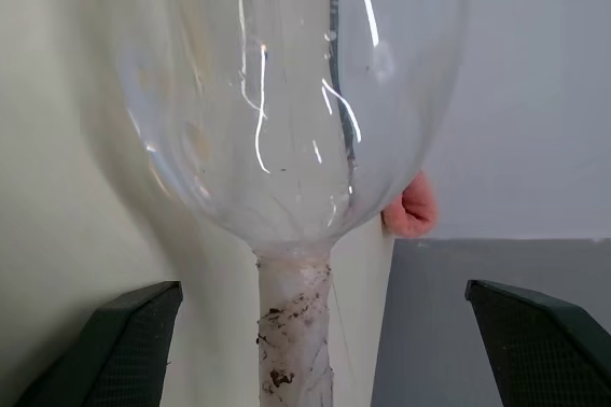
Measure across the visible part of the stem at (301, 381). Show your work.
Physical span ~ 1.7 cm
Edges: (259, 382), (332, 381)
Span in the image = sqrt((332 - 259)**2 + (382 - 381)**2) = 73 px
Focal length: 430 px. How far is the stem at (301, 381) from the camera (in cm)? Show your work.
Distance from the camera = focal length * physical span / span in the image = 430 * 1.7 / 73 = 10.0 cm
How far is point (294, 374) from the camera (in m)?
0.093
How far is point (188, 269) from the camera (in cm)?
11.7
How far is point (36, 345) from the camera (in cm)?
7.7
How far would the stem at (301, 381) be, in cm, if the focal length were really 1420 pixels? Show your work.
Distance from the camera = focal length * physical span / span in the image = 1420 * 1.7 / 73 = 33.1 cm
